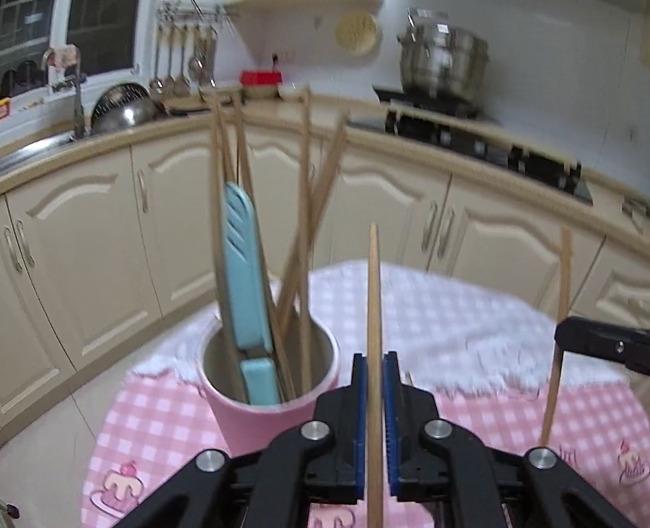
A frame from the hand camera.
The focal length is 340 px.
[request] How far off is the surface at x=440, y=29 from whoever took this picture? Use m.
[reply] The surface at x=440, y=29 sits about 0.799 m away.
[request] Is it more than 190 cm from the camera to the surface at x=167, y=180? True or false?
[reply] False
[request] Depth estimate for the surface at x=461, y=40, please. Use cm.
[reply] Its depth is about 79.3 cm.
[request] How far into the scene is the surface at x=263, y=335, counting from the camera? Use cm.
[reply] Roughly 19.1 cm.
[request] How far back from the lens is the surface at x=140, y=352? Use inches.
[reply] It's roughly 45.4 in from the lens.
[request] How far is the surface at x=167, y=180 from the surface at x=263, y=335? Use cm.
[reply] The distance is about 103.1 cm.
